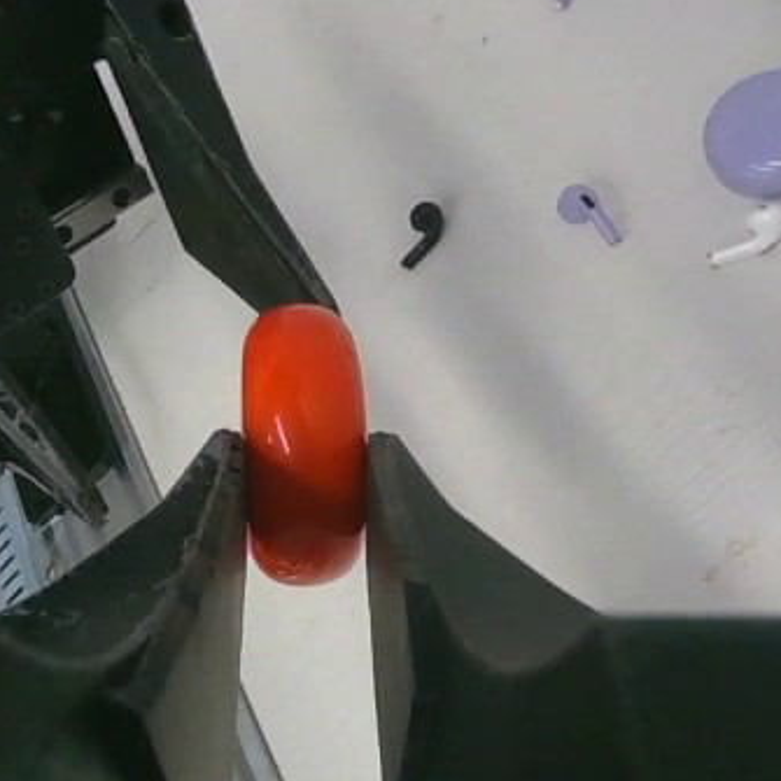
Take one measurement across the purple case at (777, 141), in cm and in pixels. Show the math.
True span ≈ 4.9 cm
Edge pixels: (777, 68), (777, 199)
Apparent span = 199 - 68 = 131 px
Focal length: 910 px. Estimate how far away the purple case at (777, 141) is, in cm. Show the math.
Depth = focal length × true span / apparent span = 910 × 4.9 / 131 = 34.0 cm
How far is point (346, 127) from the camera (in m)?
0.481
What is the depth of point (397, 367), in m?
0.412
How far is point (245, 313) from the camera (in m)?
0.478
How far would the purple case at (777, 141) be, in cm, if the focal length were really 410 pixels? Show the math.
Depth = focal length × true span / apparent span = 410 × 4.9 / 131 = 15.3 cm
